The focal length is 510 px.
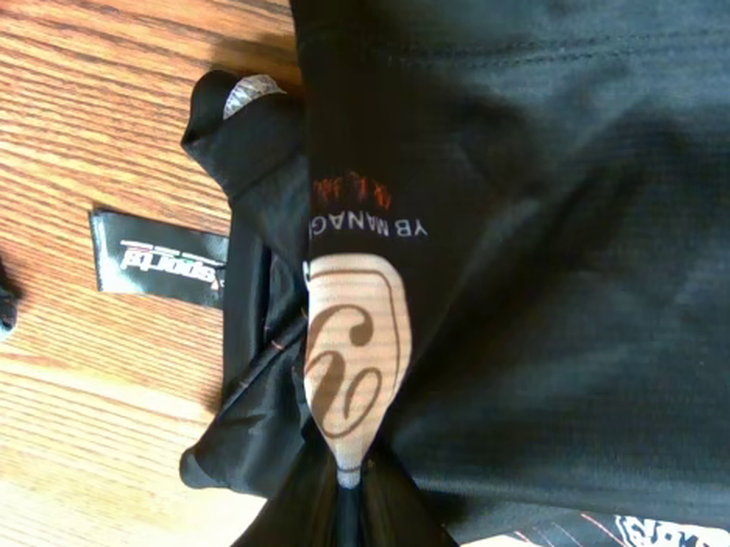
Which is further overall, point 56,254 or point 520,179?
point 56,254

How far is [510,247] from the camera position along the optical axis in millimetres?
134

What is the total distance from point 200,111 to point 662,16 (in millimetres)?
105

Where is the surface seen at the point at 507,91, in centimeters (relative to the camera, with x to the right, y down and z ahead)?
(3.3, -4.3, 11.9)

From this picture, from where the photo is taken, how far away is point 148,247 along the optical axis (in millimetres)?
160

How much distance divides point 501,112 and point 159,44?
0.09 meters

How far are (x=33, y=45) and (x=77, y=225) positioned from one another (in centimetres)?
5.4

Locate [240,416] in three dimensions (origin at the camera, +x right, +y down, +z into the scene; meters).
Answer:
(-0.041, 0.048, 0.168)

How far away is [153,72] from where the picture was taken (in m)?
0.13

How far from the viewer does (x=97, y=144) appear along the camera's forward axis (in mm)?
143

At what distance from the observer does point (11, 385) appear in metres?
0.22

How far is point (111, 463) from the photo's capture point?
0.791ft

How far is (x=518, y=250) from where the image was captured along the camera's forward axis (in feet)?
0.44

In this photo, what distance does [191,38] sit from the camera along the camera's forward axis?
122mm

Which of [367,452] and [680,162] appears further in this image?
[680,162]

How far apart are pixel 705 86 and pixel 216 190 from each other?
12.3 cm

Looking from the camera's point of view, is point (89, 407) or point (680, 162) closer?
point (680, 162)

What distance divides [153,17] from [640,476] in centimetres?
17.2

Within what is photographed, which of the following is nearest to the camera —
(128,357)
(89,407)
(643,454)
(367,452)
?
(367,452)

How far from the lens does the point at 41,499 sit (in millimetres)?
277

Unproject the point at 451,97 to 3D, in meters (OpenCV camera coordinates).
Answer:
(0.020, -0.042, 0.120)

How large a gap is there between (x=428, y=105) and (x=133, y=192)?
91mm

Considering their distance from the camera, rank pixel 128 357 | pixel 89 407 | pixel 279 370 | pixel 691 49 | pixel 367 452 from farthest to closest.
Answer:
pixel 89 407
pixel 128 357
pixel 279 370
pixel 691 49
pixel 367 452
